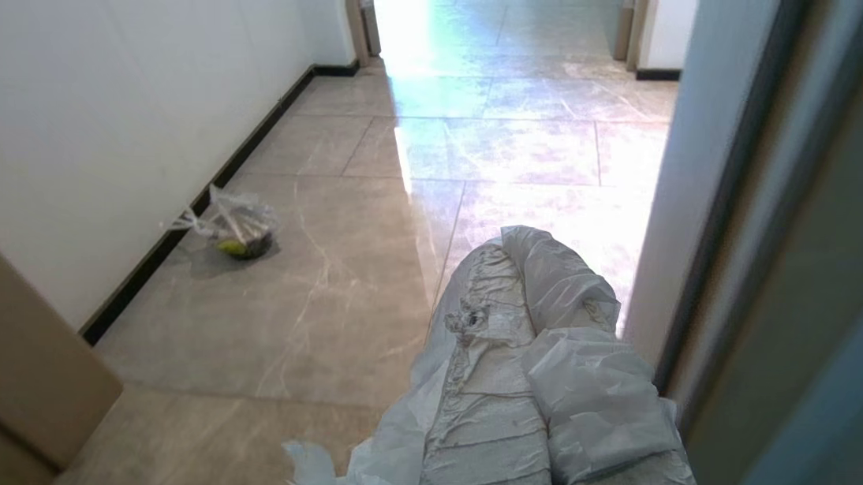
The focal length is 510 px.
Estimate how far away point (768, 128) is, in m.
0.332
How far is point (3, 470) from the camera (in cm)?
80.9
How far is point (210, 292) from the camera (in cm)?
128.6
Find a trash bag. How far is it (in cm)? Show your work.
Position in the image: (239, 229)
Endpoints: (216, 247), (241, 194)
Apparent size = sqrt((241 - 216)^2 + (247 - 194)^2) = 59 px
Physical size ≈ 15.6 cm
Depth = focal length * physical size / apparent size = 510 * 15.6 / 59 = 134.8 cm
